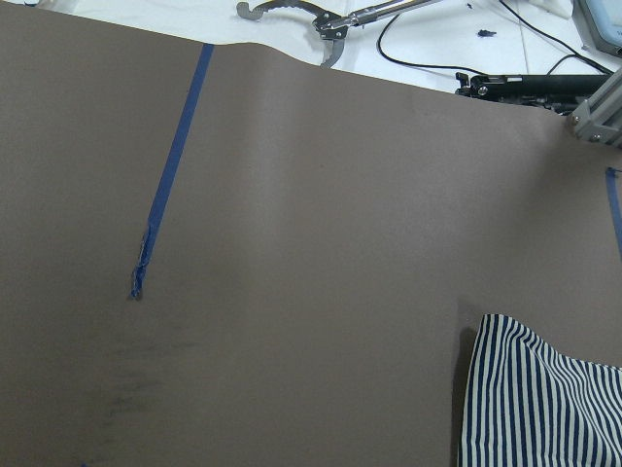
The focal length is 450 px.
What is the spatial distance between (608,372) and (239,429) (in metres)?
0.281

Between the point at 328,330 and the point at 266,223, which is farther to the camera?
the point at 266,223

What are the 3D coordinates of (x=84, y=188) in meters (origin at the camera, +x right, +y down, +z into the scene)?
(-0.173, -0.036, 0.345)

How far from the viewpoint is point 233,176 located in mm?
370

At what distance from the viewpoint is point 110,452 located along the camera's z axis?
27.2 cm

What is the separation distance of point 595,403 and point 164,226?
346 millimetres

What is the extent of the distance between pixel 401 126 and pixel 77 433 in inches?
13.76

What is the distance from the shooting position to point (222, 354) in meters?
0.307

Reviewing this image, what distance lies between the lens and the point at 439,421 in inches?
12.23

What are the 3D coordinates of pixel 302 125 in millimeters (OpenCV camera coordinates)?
(-8, -98, 404)

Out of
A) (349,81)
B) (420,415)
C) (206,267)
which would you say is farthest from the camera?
(349,81)

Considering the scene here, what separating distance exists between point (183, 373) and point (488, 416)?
21.1cm

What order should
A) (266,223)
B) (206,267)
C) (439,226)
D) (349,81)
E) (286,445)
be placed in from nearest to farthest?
(286,445), (206,267), (266,223), (439,226), (349,81)

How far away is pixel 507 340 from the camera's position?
33.6 cm

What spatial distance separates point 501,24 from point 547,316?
0.516m

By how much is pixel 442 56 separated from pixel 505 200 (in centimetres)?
31.9

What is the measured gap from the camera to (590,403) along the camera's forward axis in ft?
1.081

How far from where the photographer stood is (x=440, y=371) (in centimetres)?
32.6

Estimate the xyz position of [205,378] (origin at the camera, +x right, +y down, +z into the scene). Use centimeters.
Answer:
(-7.0, 9.4, 29.8)

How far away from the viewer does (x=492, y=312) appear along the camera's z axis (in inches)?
13.91

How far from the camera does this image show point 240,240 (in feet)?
1.134

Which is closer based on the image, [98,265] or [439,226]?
[98,265]

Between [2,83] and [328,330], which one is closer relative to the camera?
[328,330]
